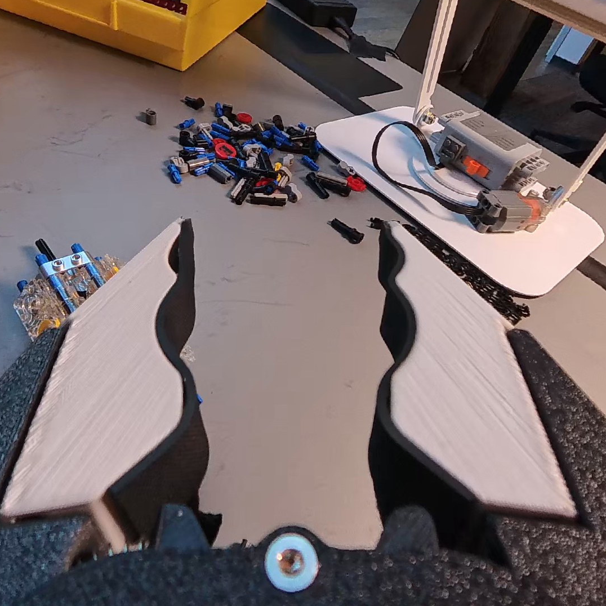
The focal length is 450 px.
> Which has the larger distance to the camera, the point at column 174, row 213 or the point at column 464, row 351?
The point at column 174, row 213
> Verify: the point at column 96, row 457 has smaller depth from the camera than the point at column 462, row 52. (Y/N)
Y
> quick q: the point at column 325, row 335 under 10 centimeters from the cam? (Y/N)
N
> which one is more distant the point at column 447, row 427 or the point at column 277, row 500
The point at column 277, row 500
> Could you work out the distance between the point at column 96, row 457 and the point at column 174, row 213? Round it.
23 centimeters
